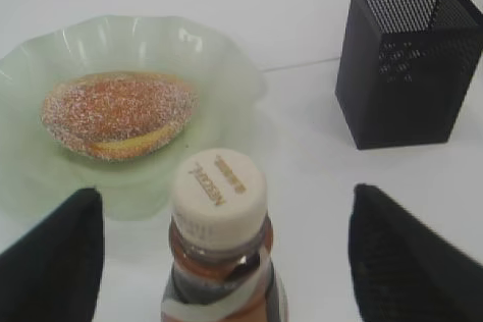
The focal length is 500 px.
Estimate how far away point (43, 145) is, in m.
0.39
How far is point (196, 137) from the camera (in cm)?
40.2
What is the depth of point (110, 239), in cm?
33.7
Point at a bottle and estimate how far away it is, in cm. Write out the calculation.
Position in the image: (223, 303)
Edges: (171, 250), (270, 250)
Apparent size = 270 - 171 = 99 px
Actual size: about 3.5 cm
Depth = focal length * actual size / apparent size = 500 * 3.5 / 99 = 17.7 cm
